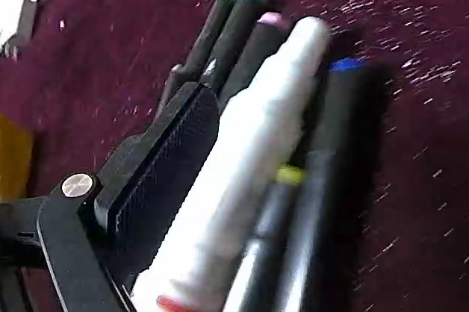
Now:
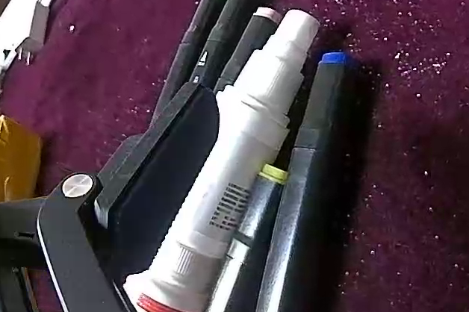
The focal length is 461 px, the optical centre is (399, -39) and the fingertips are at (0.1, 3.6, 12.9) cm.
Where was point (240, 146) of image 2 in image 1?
[254, 149]
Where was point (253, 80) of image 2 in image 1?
[267, 85]
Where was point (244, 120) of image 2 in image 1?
[258, 124]
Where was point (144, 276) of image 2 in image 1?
[154, 276]
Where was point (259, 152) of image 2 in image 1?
[274, 155]
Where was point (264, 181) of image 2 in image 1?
[280, 182]
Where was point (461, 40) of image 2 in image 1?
[467, 50]
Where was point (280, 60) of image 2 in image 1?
[294, 66]
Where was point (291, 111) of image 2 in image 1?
[305, 115]
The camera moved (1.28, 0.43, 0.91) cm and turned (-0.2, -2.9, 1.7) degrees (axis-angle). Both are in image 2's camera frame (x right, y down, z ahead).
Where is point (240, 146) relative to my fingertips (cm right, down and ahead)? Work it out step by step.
Match in image 1: (254, 149)
Lens distortion: too large to triangulate
Estimated depth ≈ 14.0 cm
Right of the camera ≈ -5.4 cm
Down from the camera ≈ 6.3 cm
From the fingertips = (right, down, depth) − fingertips = (-5.4, 6.3, 14.0) − (0.1, 3.6, 12.9) = (-5.5, 2.7, 1.1) cm
Between the fingers? no
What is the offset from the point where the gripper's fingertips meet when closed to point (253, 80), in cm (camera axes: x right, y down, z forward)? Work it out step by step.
Match in image 1: (267, 85)
Lens distortion: large, but it has little effect on this depth
With the camera's turn undone = (267, 85) rotated by (0.2, 2.9, -1.7) degrees = (296, 85)
Shift in x = 296 − 253 = 43 px
Pixels from centre = 296 − 399 = -103 px
Depth = (focal length × move right − pixels from centre × move ahead) ÷ shift = (461 × 1.28 − (-103) × 0.91) ÷ 43 = (590.08 − (-93.73)) ÷ 43 = 683.81 ÷ 43 = 15.9 cm
Right of the camera ≈ -5.4 cm
Down from the camera ≈ 4.4 cm
From the fingertips = (right, down, depth) − fingertips = (-5.4, 4.4, 15.9) − (0.1, 3.6, 12.9) = (-5.5, 0.8, 3.0) cm
Between the fingers? no
